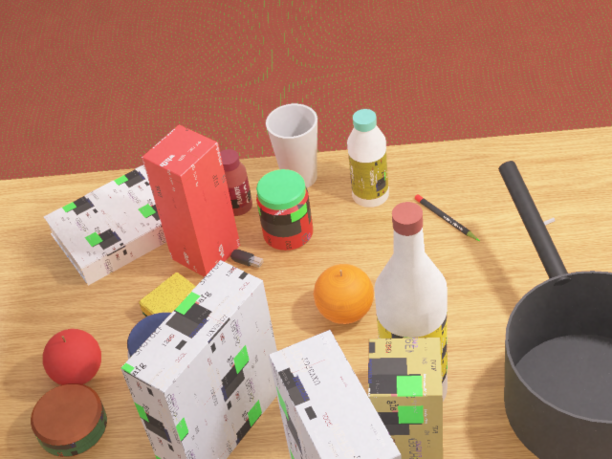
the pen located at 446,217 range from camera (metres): 1.41
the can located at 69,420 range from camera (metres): 1.22
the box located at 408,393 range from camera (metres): 1.03
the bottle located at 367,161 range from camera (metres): 1.39
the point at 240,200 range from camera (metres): 1.44
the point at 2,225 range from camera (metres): 1.50
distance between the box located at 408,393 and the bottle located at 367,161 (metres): 0.44
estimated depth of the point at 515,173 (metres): 1.27
